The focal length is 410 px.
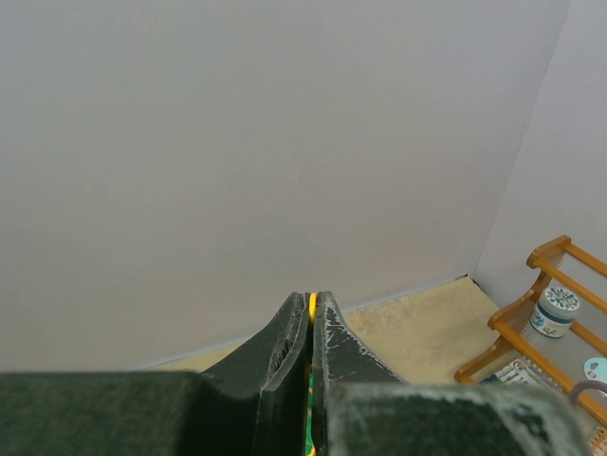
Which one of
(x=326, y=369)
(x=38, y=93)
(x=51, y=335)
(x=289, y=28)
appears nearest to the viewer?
(x=326, y=369)

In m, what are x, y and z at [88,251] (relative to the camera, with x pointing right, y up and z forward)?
(-0.324, -0.035, 0.641)

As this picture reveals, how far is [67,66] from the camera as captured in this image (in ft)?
1.62

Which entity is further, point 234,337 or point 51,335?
point 234,337

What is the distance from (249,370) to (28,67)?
21.47 inches

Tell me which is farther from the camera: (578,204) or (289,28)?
(578,204)

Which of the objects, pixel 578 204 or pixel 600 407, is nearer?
pixel 600 407

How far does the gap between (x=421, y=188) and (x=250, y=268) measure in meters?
0.38

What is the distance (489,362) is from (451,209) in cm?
33.2

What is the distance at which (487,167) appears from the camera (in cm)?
85.2

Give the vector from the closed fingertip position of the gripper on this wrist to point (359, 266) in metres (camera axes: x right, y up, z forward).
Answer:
(0.120, -0.057, 0.736)

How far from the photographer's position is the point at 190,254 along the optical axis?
0.71m

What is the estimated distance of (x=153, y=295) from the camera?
731mm

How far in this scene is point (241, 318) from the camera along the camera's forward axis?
33.31 inches

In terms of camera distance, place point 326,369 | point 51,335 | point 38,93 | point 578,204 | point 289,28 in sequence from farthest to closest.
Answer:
point 578,204 → point 51,335 → point 289,28 → point 38,93 → point 326,369

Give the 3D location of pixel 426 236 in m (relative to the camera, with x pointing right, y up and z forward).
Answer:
(0.279, -0.018, 0.906)

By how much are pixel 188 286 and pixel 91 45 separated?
0.41 meters

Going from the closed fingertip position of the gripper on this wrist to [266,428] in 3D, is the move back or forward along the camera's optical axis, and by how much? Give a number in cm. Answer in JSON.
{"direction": "back", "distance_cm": 9.9}

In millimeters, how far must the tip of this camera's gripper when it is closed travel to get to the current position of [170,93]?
484

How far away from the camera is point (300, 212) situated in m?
0.74

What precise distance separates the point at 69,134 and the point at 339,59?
0.38 meters

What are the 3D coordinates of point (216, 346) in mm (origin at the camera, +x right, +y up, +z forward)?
(-179, -246, 863)

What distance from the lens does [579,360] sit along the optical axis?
65.6 centimetres

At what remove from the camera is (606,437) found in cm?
66.8

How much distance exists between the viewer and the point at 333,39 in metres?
0.58

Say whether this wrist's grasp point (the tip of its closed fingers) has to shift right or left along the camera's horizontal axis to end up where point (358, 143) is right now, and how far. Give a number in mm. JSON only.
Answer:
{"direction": "right", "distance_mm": 93}

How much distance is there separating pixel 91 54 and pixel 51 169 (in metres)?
0.16
